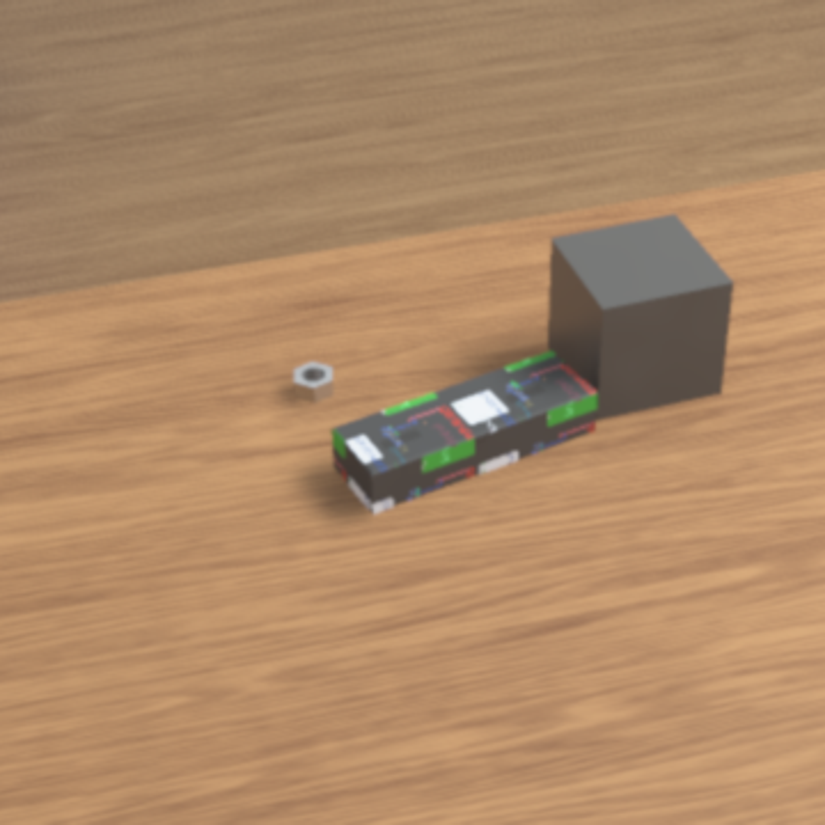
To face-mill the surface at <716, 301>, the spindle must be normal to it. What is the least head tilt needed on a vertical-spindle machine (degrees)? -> 90°
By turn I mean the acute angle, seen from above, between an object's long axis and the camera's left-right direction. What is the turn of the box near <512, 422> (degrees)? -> 29°
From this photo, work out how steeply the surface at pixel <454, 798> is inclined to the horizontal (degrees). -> 0°
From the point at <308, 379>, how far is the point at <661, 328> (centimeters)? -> 15.1 cm
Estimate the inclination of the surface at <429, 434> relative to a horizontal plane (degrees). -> 0°
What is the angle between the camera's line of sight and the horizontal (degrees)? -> 38°
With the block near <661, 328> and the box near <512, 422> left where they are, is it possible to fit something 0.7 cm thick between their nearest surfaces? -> no
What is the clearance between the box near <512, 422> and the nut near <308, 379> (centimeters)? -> 4.3 cm
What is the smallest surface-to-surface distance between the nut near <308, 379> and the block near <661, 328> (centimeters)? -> 9.6 cm
